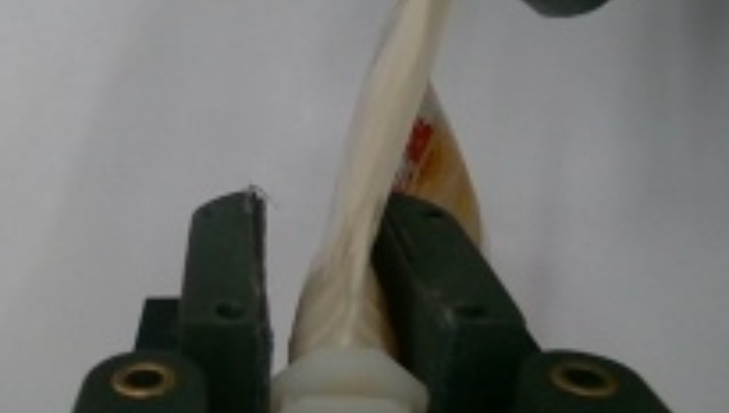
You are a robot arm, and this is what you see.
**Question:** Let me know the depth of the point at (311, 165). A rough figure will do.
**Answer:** 10 in

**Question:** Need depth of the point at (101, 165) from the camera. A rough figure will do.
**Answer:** 10 in

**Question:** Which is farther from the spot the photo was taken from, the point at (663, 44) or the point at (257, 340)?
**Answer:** the point at (663, 44)

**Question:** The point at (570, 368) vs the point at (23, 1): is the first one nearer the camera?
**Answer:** yes

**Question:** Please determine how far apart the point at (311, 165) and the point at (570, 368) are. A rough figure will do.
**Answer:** 7 in

